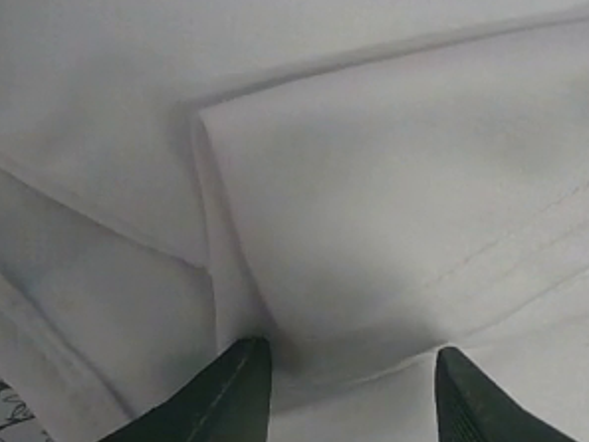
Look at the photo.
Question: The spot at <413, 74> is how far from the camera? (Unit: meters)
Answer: Roughly 0.132 m.

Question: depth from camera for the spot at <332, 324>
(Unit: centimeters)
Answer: About 14.4 cm from the camera.

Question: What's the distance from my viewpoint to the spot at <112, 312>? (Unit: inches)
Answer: 5.6 in from the camera.

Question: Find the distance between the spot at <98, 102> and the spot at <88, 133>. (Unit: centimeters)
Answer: It's about 0.5 cm.

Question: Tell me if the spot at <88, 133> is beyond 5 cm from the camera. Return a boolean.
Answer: true

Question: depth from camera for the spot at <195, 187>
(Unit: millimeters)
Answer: About 135 mm from the camera.

